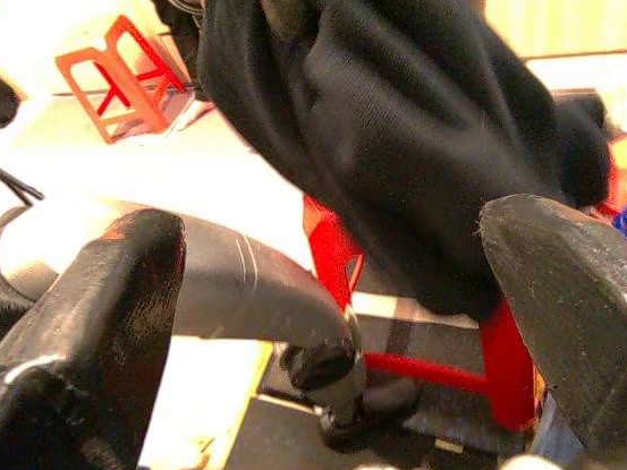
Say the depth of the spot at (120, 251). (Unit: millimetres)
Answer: 71 millimeters
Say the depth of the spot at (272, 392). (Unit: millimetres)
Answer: 901 millimeters
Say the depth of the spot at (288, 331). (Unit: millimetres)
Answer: 418 millimeters
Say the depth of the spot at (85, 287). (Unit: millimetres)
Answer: 65 millimeters
